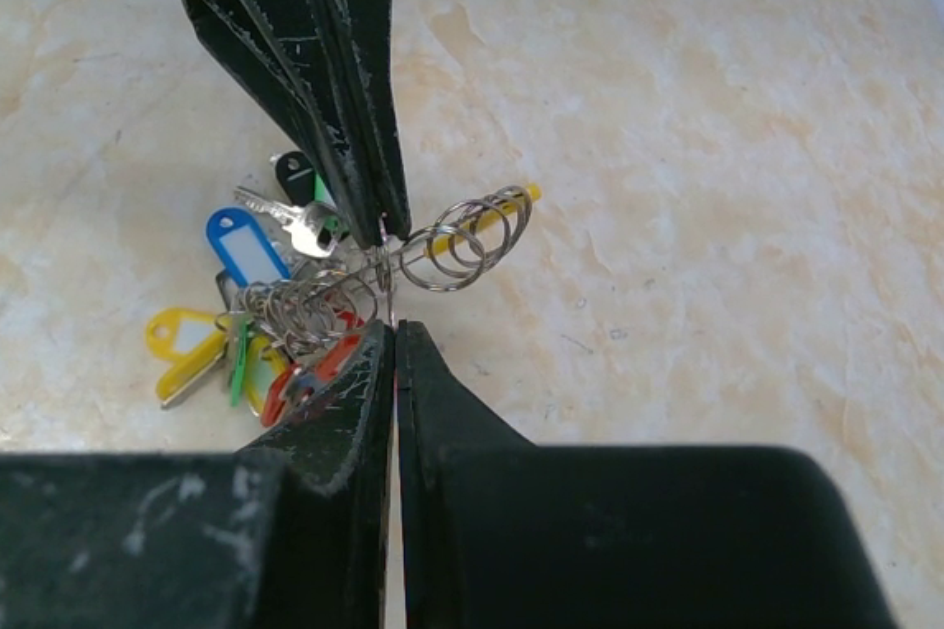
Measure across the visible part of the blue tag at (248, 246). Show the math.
Physical size ≈ 2.1 cm
Edge pixels: (223, 263), (265, 235)
Size in the image = sqrt((265 - 223)^2 + (263 - 235)^2) = 50 px
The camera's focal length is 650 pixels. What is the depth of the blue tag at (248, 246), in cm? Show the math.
Depth = focal length * physical size / size in the image = 650 * 2.1 / 50 = 27.3 cm
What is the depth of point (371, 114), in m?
0.143
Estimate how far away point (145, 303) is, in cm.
26.4
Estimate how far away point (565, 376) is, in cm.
31.6
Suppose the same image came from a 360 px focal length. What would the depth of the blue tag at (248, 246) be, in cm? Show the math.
Depth = focal length * physical size / size in the image = 360 * 2.1 / 50 = 15.1 cm
